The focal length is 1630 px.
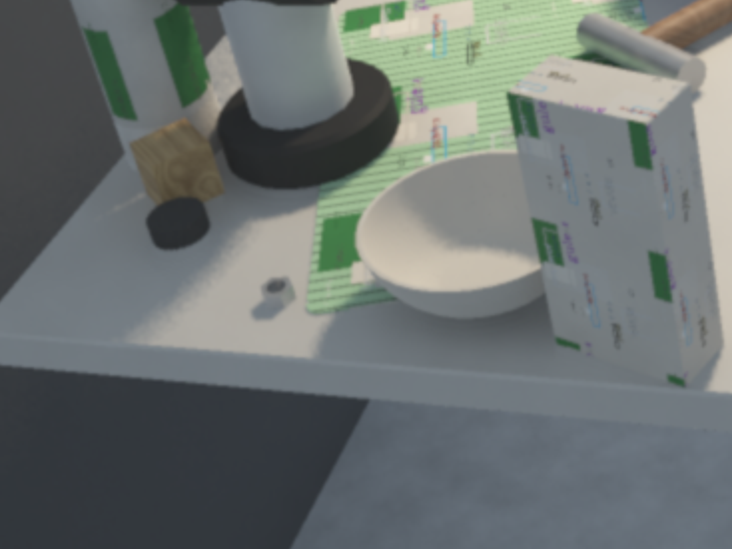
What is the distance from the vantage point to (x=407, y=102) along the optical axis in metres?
1.179

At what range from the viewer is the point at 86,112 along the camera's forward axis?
1.596 m

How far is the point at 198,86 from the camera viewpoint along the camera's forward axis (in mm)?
1154

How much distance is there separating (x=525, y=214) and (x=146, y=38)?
29.8cm

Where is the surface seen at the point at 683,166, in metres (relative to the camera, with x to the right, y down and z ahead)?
(0.159, -0.054, 0.812)

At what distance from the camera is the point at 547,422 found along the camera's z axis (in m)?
2.131

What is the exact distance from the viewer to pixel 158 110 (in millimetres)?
1144

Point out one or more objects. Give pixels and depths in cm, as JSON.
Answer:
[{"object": "cap", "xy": [178, 222], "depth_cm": 109.0}, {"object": "cube", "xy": [176, 164], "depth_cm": 110.9}]

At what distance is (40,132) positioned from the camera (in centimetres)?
153.1

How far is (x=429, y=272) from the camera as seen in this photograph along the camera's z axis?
99.7cm

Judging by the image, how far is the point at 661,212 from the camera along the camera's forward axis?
80.7 centimetres

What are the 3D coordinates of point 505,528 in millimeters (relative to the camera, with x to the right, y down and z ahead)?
(170, 308, 1997)
